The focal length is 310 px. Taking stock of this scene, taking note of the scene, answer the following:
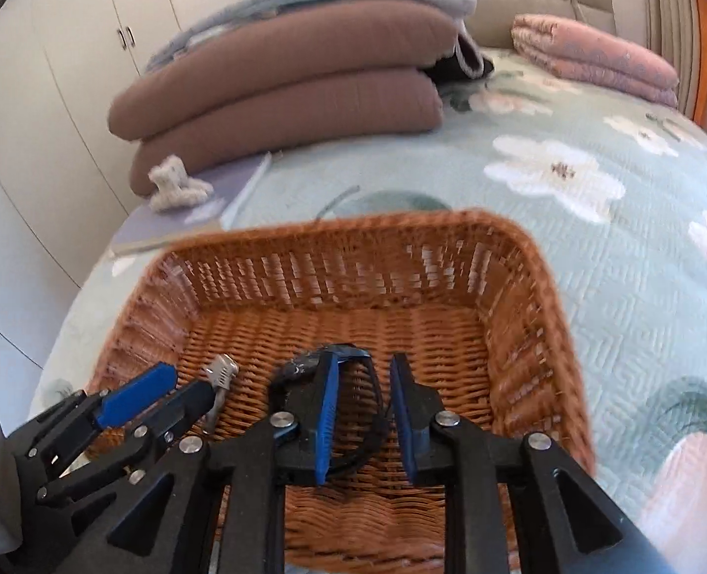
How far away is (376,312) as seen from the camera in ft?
0.681

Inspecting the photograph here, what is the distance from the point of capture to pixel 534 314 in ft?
0.437

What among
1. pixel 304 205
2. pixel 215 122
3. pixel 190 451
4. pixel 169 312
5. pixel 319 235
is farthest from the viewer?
pixel 215 122

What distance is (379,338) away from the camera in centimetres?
19.4

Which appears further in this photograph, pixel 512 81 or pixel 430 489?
pixel 512 81

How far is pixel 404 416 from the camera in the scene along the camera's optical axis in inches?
3.38

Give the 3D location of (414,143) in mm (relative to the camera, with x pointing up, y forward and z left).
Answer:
(203, 389, -86)

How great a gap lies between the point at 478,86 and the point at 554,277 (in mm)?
614

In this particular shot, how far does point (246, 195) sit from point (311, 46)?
23.8 centimetres

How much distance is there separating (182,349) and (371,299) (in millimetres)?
162

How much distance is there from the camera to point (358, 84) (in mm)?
371

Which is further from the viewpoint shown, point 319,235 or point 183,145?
point 183,145

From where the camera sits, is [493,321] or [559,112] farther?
[559,112]

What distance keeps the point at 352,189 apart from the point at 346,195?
0.042ft

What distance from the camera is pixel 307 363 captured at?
136 mm

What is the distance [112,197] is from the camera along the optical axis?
95.5cm

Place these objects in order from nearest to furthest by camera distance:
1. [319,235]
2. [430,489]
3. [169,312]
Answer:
[430,489] < [319,235] < [169,312]

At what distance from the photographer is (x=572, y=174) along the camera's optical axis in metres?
0.286

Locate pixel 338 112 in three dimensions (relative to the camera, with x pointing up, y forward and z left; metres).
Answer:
(0.253, 0.391, 0.023)

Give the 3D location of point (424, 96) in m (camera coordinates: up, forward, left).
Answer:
(0.278, 0.372, -0.102)

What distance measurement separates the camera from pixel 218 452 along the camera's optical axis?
0.230 ft

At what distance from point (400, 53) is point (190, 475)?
0.489m

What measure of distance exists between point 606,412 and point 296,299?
23.4 cm
